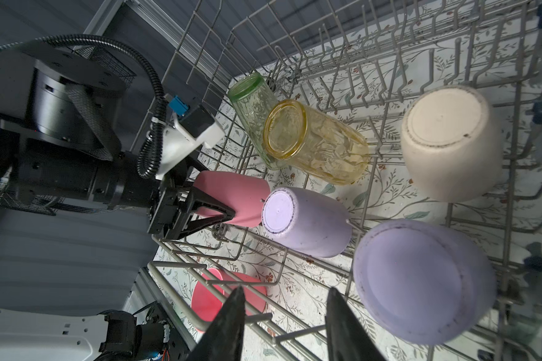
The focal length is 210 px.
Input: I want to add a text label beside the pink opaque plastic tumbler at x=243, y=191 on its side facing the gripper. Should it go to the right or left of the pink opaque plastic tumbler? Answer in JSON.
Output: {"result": "right"}
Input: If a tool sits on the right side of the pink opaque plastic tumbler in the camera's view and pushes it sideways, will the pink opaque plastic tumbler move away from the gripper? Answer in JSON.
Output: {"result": "yes"}
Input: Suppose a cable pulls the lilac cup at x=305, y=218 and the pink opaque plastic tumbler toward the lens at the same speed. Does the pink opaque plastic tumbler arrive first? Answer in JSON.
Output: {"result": "no"}
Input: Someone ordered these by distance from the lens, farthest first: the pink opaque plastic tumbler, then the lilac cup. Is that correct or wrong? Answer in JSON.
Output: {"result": "correct"}
